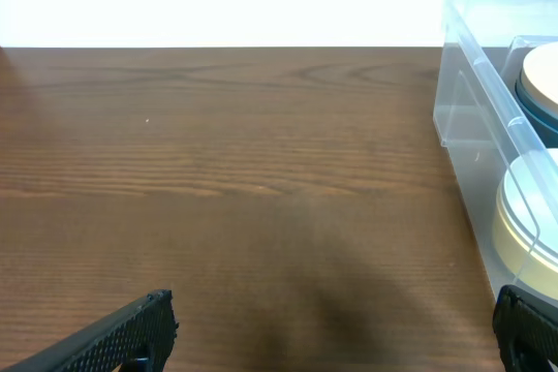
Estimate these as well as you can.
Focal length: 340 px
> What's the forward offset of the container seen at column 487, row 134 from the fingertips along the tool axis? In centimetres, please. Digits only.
18.4
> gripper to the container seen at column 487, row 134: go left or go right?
right
